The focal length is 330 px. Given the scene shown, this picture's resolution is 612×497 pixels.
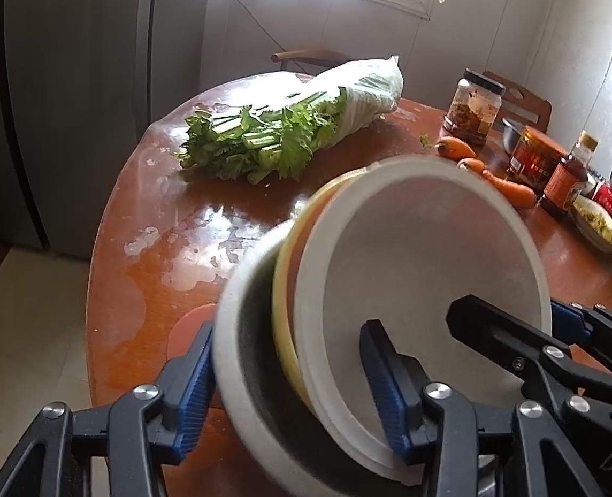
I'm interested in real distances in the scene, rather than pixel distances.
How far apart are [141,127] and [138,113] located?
4.7 centimetres

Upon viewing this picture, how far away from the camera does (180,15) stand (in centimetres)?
75.8

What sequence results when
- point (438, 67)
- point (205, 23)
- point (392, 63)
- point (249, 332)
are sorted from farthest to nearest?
point (438, 67), point (205, 23), point (392, 63), point (249, 332)

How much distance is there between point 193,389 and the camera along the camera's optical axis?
0.081 meters

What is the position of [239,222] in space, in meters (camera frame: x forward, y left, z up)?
(0.253, 0.052, 0.020)

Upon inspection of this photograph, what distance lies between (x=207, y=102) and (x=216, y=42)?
94.5 cm

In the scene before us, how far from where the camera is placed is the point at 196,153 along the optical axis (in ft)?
0.901

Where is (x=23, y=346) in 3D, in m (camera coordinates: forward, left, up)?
(0.740, 0.917, -0.329)

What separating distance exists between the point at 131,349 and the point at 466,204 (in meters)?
0.180

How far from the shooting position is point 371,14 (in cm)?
107.7

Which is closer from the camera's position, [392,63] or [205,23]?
[392,63]

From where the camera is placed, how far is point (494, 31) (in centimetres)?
108.2

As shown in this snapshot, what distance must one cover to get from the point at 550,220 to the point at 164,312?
1.747 ft

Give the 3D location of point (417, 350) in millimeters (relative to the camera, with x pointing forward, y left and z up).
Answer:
(129, -47, -43)

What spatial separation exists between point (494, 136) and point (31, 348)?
148.1 centimetres

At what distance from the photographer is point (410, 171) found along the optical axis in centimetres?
10.3

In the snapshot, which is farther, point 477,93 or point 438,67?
point 438,67

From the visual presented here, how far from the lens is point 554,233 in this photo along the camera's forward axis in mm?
384

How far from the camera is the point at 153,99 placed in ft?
2.541

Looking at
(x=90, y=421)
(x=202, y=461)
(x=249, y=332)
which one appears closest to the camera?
(x=90, y=421)

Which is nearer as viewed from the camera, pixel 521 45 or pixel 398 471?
pixel 398 471

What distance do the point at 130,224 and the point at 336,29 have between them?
1.281 m

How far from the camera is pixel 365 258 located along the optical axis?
0.404 ft
